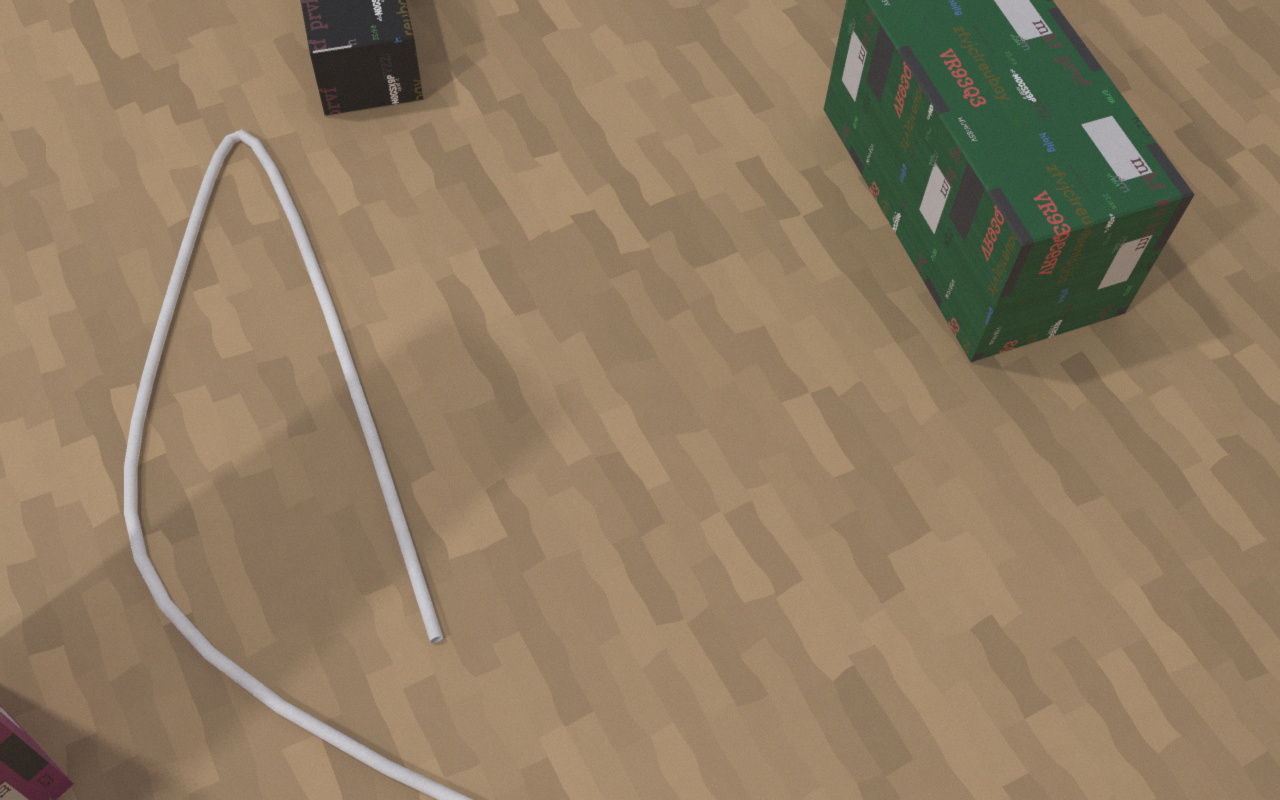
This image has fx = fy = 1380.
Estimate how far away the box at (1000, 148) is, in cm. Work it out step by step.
True size: about 10.0 cm
Edge pixels: (885, 215), (1112, 83)
Size in pixels = sqrt((1112 - 885)^2 + (215 - 83)^2) = 263 px
Distance from the camera = focal length * true size / size in pixels = 1380 * 10.0 / 263 = 52.5 cm
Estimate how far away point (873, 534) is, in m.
0.492
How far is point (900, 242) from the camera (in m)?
0.559
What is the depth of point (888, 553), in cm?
48.8
